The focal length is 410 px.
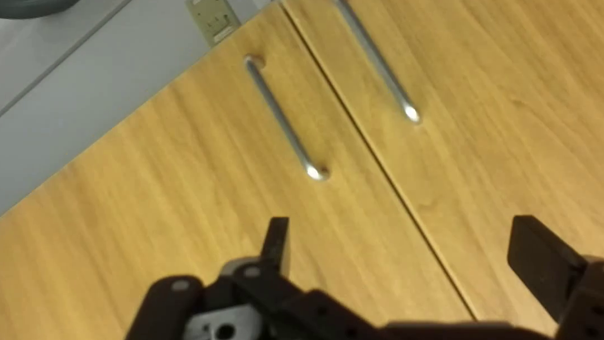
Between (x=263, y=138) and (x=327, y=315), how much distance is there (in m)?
0.239

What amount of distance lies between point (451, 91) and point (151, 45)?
636mm

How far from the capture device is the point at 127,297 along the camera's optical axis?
0.357 meters

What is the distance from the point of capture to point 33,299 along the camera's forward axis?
392 mm

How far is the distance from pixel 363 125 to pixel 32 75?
822 mm

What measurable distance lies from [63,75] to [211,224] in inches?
26.38

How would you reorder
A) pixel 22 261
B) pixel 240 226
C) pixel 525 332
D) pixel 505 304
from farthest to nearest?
pixel 22 261 → pixel 240 226 → pixel 505 304 → pixel 525 332

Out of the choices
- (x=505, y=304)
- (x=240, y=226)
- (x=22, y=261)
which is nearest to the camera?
(x=505, y=304)

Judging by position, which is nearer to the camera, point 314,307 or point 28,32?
point 314,307

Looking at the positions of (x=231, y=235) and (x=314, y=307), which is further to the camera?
(x=231, y=235)

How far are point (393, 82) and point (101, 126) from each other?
0.683 m

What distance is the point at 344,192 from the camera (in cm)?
29.7

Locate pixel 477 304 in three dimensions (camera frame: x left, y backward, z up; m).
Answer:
(-0.118, -0.269, -0.091)

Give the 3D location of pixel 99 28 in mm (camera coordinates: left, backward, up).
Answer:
(383, -799, 267)

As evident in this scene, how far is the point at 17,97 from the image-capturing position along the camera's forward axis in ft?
2.837

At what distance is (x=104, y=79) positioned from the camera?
0.793 meters

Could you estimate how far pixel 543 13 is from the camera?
255 millimetres

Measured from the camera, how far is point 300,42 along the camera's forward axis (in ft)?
1.014

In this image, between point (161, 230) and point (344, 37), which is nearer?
point (344, 37)

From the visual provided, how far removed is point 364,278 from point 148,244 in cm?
18.5

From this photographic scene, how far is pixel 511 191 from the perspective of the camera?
0.261 meters

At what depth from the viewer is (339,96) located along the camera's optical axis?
0.300 m

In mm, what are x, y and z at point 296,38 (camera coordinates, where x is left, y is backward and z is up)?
(4, -310, 99)
